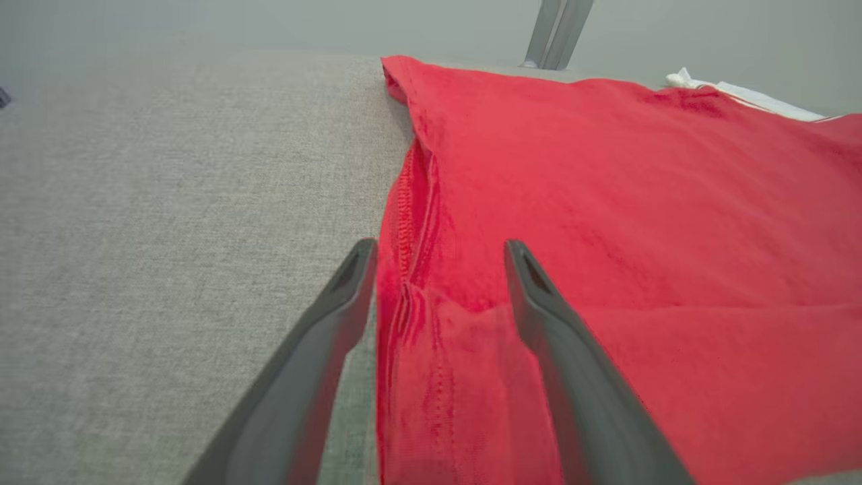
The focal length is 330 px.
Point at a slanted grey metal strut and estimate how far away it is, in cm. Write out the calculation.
Position in the image: (558, 30)
Edge pixels: (534, 25), (578, 38)
Size in pixels = sqrt((578 - 534)**2 + (38 - 25)**2) = 46 px
Actual size ~ 7.7 cm
Distance = focal length * actual size / size in pixels = 330 * 7.7 / 46 = 55.2 cm
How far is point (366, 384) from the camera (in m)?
0.114
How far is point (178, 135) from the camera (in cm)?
18.3
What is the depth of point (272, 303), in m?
0.127
